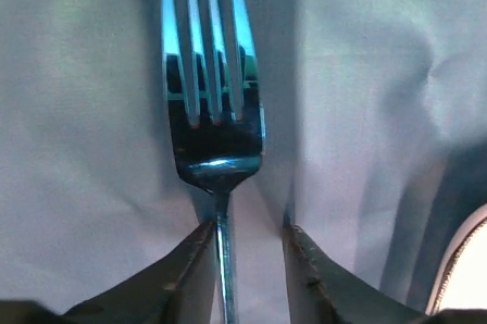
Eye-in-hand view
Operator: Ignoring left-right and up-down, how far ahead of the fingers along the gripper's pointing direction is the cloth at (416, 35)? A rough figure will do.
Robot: Approximately 21 millimetres
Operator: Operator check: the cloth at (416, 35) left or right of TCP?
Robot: Right
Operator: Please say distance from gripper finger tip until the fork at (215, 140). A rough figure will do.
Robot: Approximately 46 millimetres
